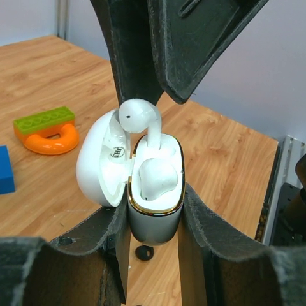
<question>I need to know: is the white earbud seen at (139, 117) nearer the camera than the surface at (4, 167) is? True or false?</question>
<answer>True.</answer>
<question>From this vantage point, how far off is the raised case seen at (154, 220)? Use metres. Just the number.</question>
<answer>0.095</answer>
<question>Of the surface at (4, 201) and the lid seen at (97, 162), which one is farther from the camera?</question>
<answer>surface at (4, 201)</answer>
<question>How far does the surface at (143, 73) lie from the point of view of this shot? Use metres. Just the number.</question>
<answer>0.135</answer>
